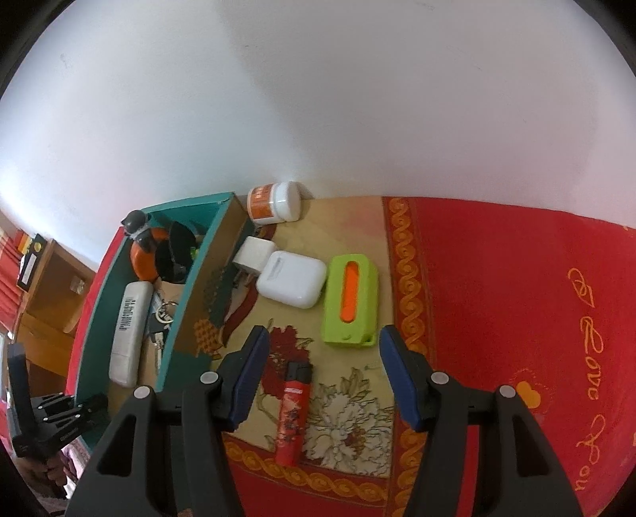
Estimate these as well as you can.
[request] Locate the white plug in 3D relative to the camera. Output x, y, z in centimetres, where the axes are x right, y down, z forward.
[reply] [-6.3, -1.1, 21.5]
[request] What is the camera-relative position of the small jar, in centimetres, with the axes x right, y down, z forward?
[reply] [-4.6, -6.0, 22.2]
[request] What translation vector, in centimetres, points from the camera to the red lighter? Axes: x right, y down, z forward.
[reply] [-2.1, 10.5, 14.6]
